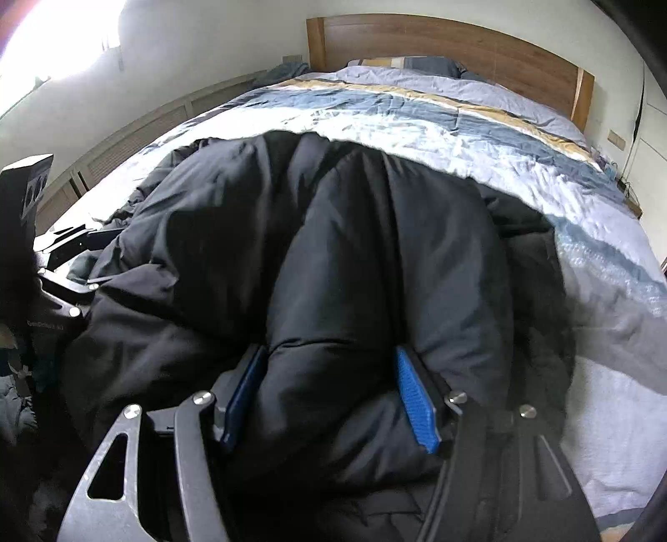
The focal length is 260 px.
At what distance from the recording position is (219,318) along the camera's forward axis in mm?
122

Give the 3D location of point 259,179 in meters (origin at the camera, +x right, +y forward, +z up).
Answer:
(-0.041, 0.141, 0.061)

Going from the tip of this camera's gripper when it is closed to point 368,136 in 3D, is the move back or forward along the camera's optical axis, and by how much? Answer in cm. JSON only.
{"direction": "forward", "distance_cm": 34.3}

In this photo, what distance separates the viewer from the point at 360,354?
0.323 feet

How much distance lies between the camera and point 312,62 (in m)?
1.264

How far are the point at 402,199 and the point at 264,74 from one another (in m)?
1.905

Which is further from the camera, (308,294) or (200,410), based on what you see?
(308,294)

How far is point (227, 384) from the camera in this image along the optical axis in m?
0.080

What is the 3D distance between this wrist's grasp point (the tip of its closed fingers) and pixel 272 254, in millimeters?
59

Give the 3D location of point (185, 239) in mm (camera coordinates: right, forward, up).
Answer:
(-78, 123, 23)

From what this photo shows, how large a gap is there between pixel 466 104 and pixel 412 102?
33.0cm

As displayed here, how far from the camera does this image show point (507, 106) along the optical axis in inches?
28.98

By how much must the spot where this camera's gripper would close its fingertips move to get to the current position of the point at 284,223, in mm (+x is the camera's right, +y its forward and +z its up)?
(-25, 4, 67)

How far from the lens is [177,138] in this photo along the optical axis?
643 mm

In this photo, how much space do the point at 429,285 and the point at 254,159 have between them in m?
0.127

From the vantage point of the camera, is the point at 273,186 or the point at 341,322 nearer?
the point at 341,322

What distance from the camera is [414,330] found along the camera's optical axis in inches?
4.28

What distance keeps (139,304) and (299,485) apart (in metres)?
0.121

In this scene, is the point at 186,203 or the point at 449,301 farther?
the point at 186,203

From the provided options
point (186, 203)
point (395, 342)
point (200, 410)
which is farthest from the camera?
point (186, 203)

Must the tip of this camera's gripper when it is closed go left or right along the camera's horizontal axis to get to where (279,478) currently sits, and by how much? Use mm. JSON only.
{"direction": "left", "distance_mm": 21}

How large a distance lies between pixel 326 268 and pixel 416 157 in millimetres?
398

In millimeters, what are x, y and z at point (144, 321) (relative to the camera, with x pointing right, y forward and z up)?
(-99, 111, -22)

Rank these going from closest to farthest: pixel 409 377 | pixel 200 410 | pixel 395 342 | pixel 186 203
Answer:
pixel 200 410 → pixel 409 377 → pixel 395 342 → pixel 186 203

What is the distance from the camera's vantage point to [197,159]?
0.601ft

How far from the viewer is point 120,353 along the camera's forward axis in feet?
0.322

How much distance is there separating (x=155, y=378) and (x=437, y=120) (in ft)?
2.586
